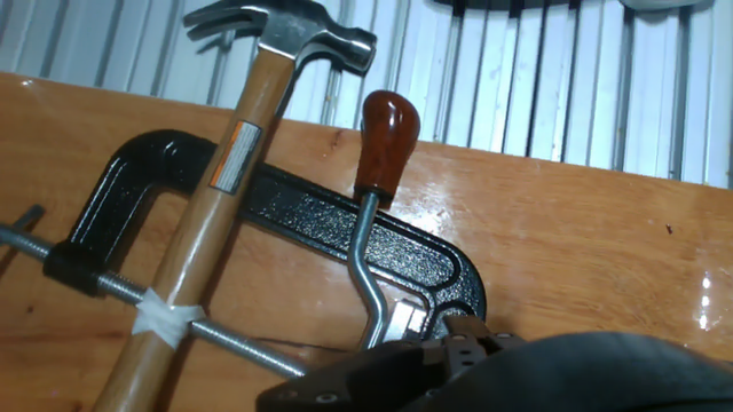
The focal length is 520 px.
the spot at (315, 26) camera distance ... 38.4 cm.
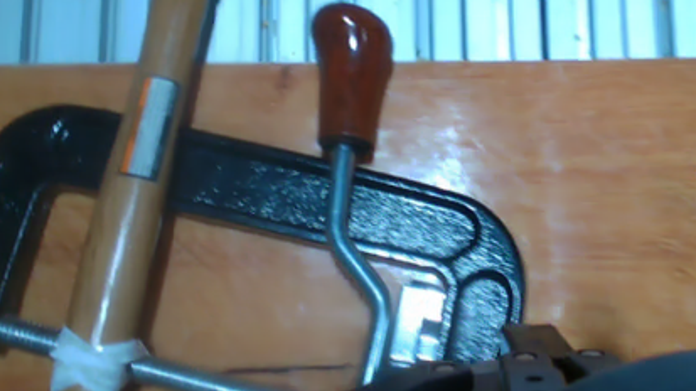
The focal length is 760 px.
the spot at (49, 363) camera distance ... 41.7 cm.
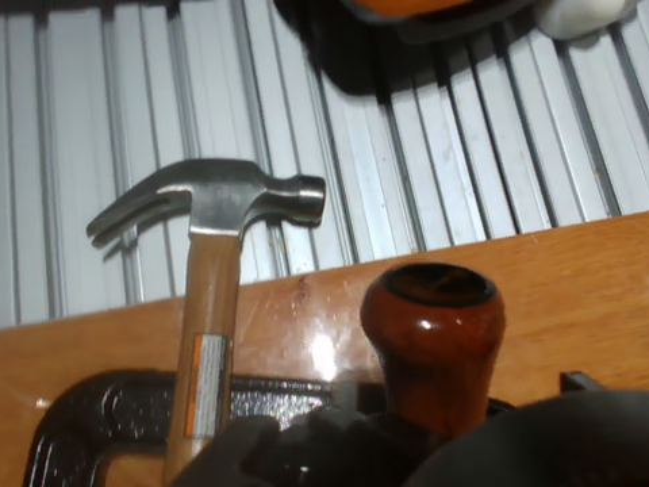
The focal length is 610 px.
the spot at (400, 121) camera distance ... 42.3 cm.
